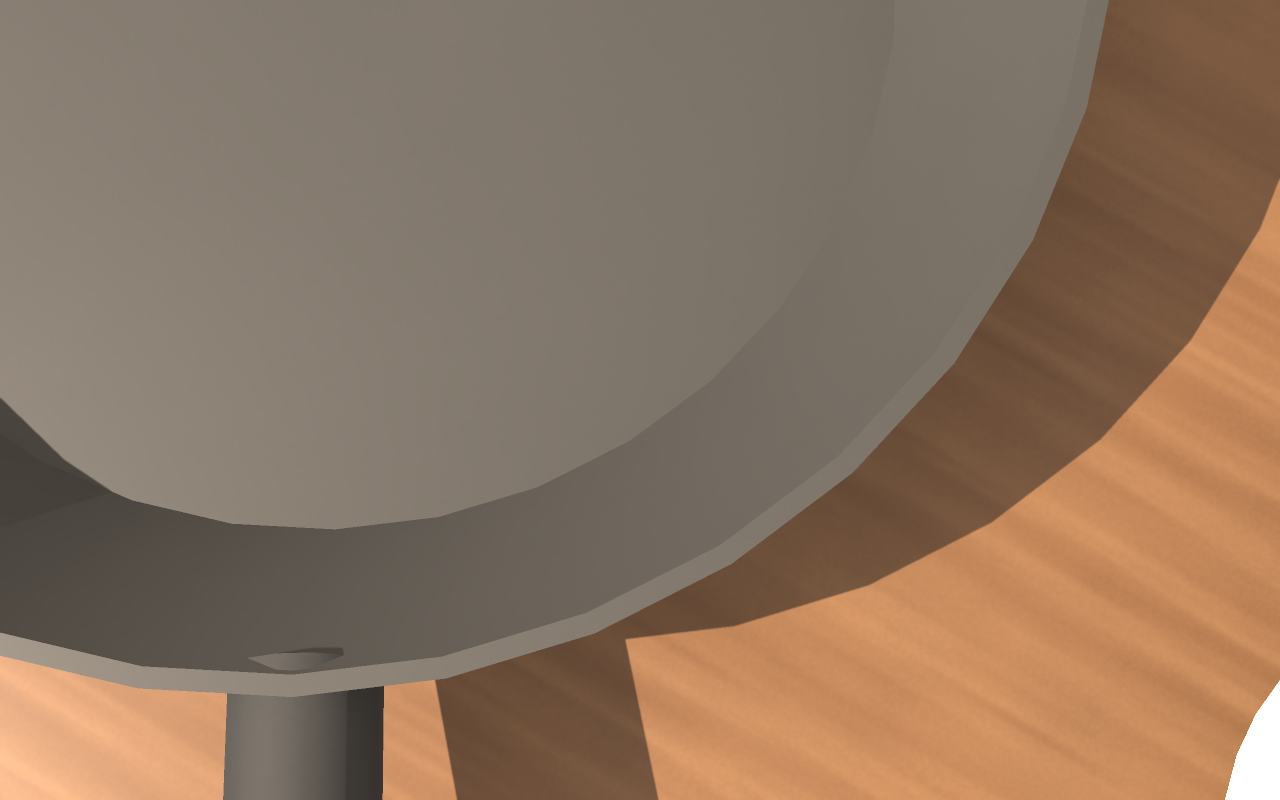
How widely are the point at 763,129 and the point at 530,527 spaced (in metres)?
0.076

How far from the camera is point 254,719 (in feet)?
0.921

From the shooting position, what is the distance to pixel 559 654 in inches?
12.82

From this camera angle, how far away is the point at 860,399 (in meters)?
0.292

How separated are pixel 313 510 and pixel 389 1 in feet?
0.277

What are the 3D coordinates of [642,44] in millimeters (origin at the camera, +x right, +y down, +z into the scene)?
(0, -58, 338)

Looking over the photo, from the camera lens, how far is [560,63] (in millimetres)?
338

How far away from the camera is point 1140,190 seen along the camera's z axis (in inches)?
13.31

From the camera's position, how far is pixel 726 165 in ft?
1.098

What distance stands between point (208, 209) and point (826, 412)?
0.108 metres

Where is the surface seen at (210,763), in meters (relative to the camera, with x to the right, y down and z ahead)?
(-0.067, 0.057, 0.323)

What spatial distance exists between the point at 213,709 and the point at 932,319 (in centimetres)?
12.7

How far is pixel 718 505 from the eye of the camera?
29.3 centimetres

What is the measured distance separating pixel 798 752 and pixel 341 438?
0.285ft

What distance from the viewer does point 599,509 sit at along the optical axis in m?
0.309

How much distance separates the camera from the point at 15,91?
337mm

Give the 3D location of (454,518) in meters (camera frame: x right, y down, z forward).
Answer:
(-0.029, 0.018, 0.323)

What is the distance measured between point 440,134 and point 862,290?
0.074m
